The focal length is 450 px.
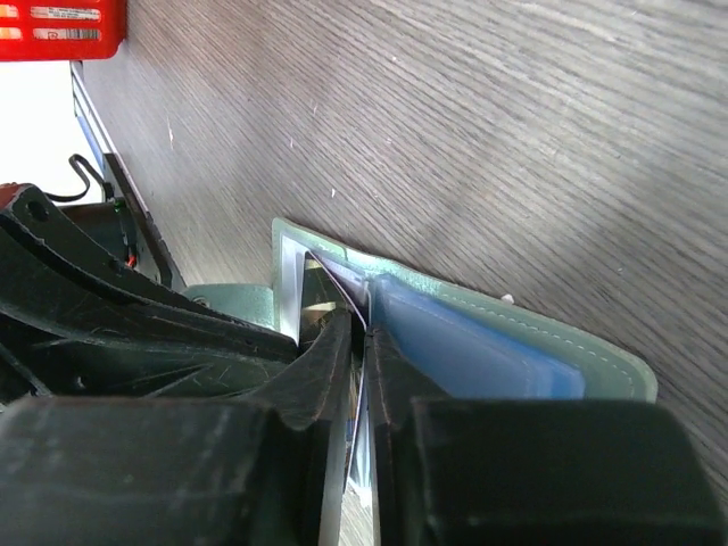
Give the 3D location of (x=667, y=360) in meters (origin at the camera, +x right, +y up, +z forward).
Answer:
(0.060, -0.017, 0.088)

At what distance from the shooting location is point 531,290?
4.28 inches

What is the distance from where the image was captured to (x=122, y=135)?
0.42 meters

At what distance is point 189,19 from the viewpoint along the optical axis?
24.6cm

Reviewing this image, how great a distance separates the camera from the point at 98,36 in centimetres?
33.1

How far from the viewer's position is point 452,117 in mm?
118

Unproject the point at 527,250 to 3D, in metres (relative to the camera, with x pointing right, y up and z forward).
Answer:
(0.039, 0.005, 0.108)

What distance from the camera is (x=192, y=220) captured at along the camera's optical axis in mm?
302

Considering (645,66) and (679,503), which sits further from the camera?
(645,66)

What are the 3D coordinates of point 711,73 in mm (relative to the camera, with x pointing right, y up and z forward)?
(58, 34, 75)

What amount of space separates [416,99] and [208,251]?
0.20 m

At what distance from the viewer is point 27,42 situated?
0.31 meters

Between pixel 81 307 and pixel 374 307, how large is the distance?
0.10 meters

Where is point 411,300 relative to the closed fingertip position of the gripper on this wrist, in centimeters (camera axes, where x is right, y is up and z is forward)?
(1.7, 0.9, -1.0)

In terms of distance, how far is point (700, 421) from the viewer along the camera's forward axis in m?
0.09

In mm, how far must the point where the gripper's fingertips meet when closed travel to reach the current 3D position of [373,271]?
19

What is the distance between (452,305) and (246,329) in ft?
0.30

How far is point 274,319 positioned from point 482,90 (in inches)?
5.66

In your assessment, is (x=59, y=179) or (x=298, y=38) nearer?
(x=298, y=38)

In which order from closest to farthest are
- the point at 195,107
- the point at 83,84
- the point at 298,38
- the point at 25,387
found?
the point at 25,387 → the point at 298,38 → the point at 195,107 → the point at 83,84

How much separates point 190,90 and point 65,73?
0.46 metres

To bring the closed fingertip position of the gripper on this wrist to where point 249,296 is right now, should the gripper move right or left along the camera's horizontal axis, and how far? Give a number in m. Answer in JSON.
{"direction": "left", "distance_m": 0.053}

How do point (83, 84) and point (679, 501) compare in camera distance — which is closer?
point (679, 501)

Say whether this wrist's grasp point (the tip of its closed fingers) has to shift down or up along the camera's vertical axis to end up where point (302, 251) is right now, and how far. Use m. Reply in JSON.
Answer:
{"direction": "up", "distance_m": 0.027}

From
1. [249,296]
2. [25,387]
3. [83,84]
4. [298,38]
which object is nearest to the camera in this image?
[25,387]

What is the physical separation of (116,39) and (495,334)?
375 millimetres

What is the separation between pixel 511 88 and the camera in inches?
4.07
